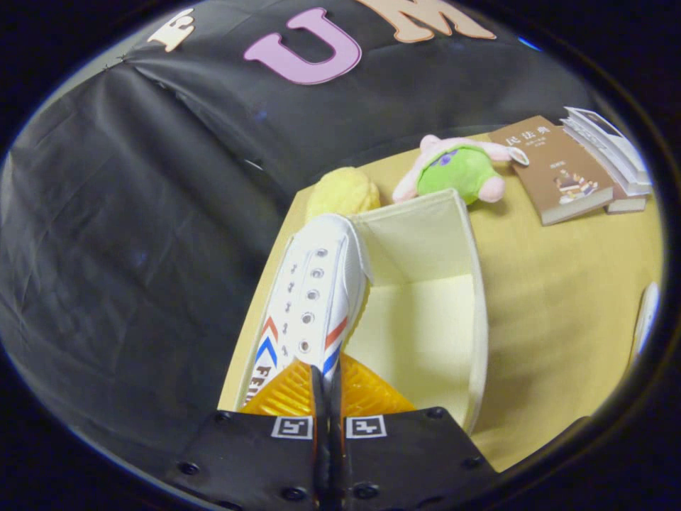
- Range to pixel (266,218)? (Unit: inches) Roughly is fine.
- 34 in
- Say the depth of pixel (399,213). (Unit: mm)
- 208 mm
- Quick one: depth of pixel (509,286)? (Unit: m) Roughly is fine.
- 0.25 m
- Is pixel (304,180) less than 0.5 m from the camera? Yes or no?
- no
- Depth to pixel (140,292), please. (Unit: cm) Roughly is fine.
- 44 cm
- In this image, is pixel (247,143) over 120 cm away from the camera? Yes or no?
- no
